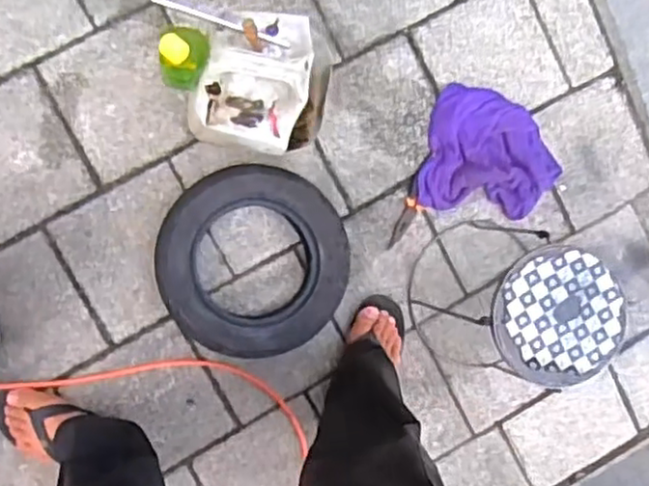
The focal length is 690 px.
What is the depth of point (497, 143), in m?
1.27
